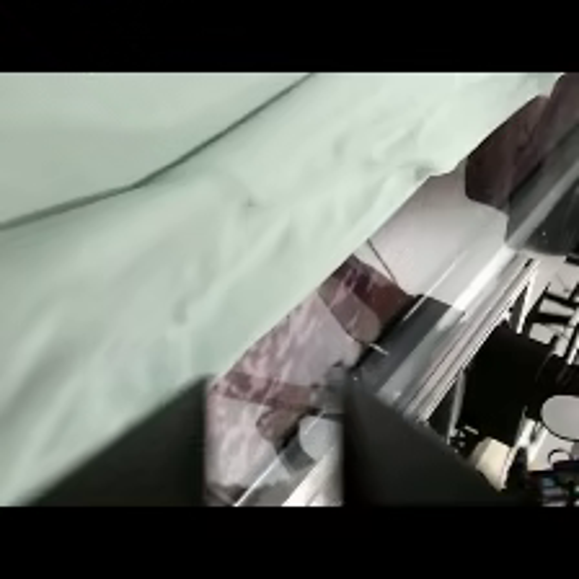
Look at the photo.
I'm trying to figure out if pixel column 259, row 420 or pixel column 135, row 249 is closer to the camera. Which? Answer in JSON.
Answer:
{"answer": "pixel column 135, row 249"}
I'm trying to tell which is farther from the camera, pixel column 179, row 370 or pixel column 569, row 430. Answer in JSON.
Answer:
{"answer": "pixel column 569, row 430"}
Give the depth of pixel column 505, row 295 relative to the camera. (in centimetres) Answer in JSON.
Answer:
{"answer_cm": 78.3}
